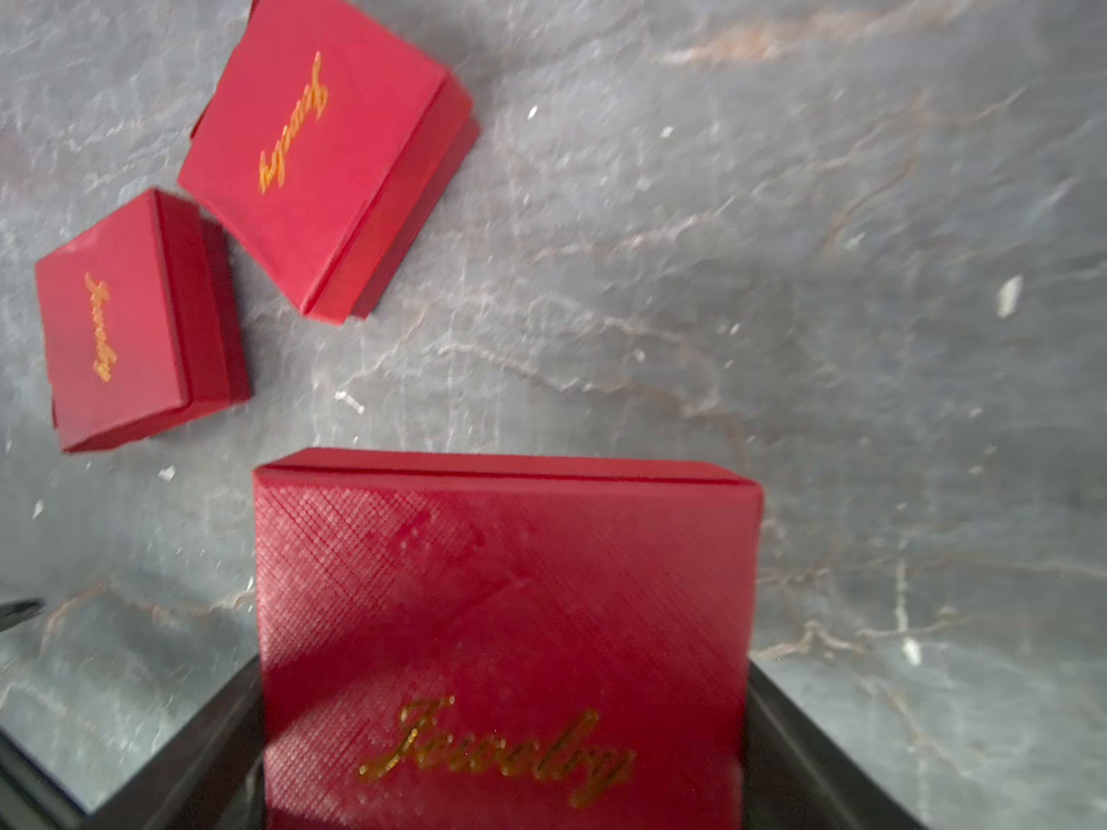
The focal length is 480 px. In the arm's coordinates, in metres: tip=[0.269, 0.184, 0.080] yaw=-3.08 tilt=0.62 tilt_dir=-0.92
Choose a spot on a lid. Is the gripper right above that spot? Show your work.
Lid: at (504, 586)
Spot straight below the gripper: (497, 672)
Error right in the picture ≈ 0.008 m
Error up in the picture ≈ 0.022 m
Picture right, in the arm's axes = (cos(yaw), sin(yaw)) = (cos(-3.08), sin(-3.08)) = (-0.998, -0.062)
Picture up, in the arm's axes = (-sin(yaw), cos(yaw)) = (0.062, -0.998)
Move = error right · picture right + error up · picture up = 0.008 · (-0.998, -0.062) + 0.022 · (0.062, -0.998) = (-0.007, -0.022) m
Goal = tip + move = (0.269, 0.184) + (-0.007, -0.022) = (0.262, 0.162) m
Distance to move = √((-0.007)² + (-0.022)²) = 0.023 m
Lined up (within 0.02 m)? 0.023 ≥ 0.02, so no
